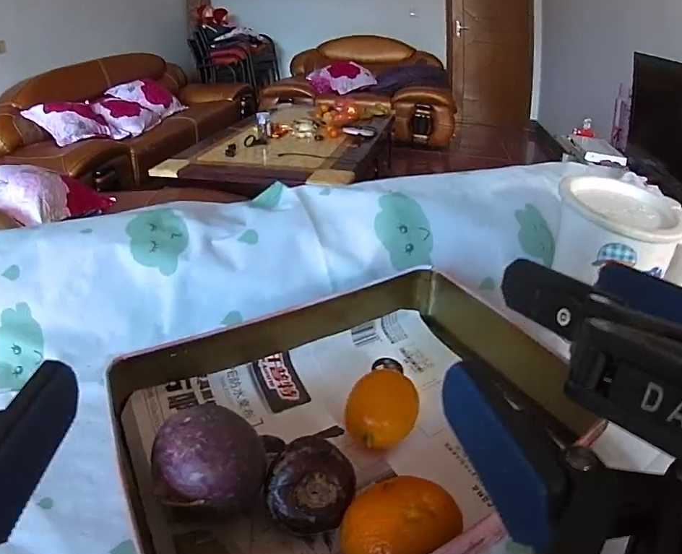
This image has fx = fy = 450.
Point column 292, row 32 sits 3.85 m from the camera.
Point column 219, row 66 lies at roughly 3.58 m from the camera.
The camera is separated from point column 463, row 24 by 3.65 m.
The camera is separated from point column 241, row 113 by 3.24 m.
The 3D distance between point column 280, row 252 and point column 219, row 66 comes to 3.93 m.
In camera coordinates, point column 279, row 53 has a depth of 3.99 m.
